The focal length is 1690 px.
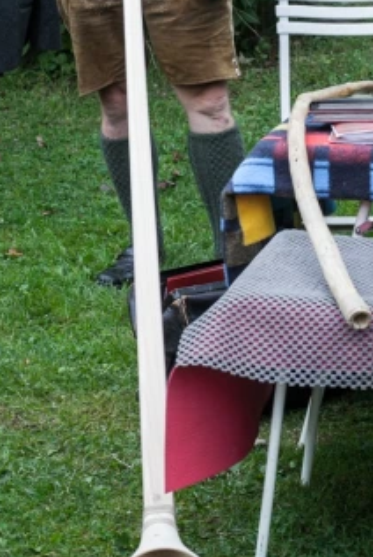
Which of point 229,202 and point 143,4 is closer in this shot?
point 229,202

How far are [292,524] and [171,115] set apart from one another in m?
3.51

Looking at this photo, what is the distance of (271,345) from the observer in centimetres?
324

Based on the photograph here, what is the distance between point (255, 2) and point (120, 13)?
9.70ft

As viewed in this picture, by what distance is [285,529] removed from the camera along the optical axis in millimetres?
3727

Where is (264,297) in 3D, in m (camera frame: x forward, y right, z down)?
(3.28, 0.15, 0.04)

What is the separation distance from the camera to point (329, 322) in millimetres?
3205

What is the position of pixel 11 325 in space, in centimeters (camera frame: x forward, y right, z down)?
(498, -51, 14)

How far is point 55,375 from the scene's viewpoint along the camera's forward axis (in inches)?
182

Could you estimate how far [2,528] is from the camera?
12.4 ft

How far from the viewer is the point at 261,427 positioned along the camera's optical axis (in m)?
4.34

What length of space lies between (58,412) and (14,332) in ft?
1.92

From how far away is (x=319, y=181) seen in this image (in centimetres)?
364

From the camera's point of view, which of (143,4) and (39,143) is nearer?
(143,4)

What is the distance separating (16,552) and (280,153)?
1029 millimetres

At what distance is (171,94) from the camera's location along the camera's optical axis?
730cm

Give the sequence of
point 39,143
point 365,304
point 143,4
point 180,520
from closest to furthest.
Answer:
point 365,304 < point 180,520 < point 143,4 < point 39,143

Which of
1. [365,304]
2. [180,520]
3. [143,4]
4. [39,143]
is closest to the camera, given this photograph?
[365,304]

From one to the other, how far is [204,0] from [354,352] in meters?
1.80

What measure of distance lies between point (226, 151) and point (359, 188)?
1.19 meters

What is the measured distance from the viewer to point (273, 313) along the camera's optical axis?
3.25m

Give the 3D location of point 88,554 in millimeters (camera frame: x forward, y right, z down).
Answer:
(3654, -208, 584)
